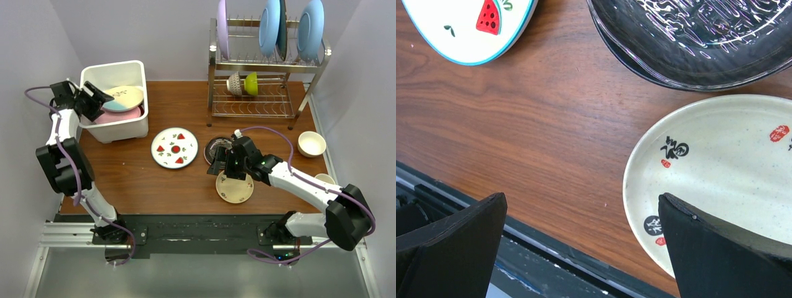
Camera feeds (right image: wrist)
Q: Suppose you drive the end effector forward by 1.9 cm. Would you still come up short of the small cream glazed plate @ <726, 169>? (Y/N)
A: Y.
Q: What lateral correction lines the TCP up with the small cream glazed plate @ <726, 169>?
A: Right 9.9 cm.
